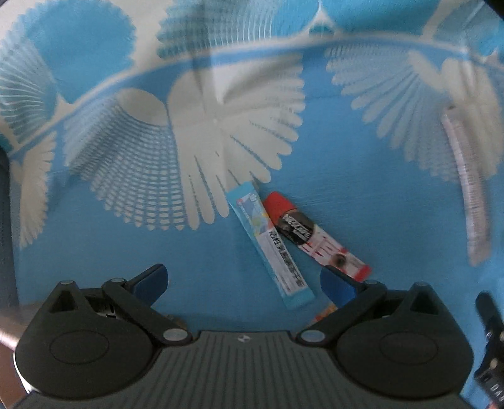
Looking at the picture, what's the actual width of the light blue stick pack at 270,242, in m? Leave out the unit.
0.020

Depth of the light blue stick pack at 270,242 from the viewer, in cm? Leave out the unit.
17.6

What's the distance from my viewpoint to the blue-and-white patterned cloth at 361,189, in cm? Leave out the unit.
16.8

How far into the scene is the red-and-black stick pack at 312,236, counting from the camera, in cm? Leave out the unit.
17.1

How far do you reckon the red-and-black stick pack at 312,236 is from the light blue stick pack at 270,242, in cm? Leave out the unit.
3.2

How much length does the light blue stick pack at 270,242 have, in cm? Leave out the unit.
10.6

